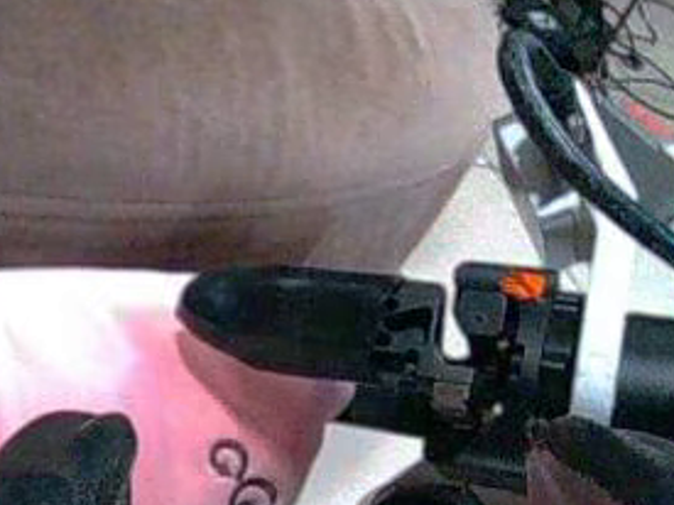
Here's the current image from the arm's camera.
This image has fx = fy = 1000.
<question>Can you tell how far the surface at column 204, row 381 is from the camera? Round it.</question>
<answer>It's roughly 29 cm from the lens.</answer>
<question>Taking 56 cm as the threshold, is the surface at column 327, row 216 beyond it from the camera?</question>
<answer>no</answer>
<question>How far does the camera sit from the surface at column 160, row 449? Round it.</question>
<answer>The camera is 27 cm from the surface at column 160, row 449.</answer>
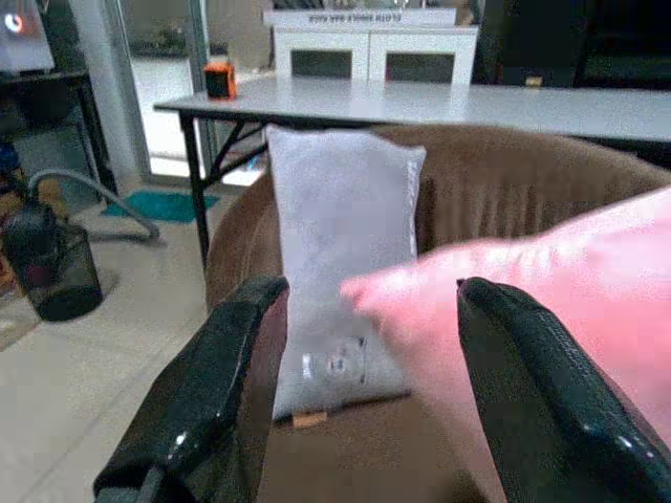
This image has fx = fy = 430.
<question>Can you tell how far the surface at column 329, row 163 is from the camera? Round it.</question>
<answer>It's roughly 61 cm from the lens.</answer>
<question>Taking 30 cm as the threshold, is the surface at column 304, row 237 beyond it from the camera?</question>
<answer>yes</answer>
<question>How far does the camera sit from the surface at column 539, row 174? Round it.</question>
<answer>The camera is 74 cm from the surface at column 539, row 174.</answer>
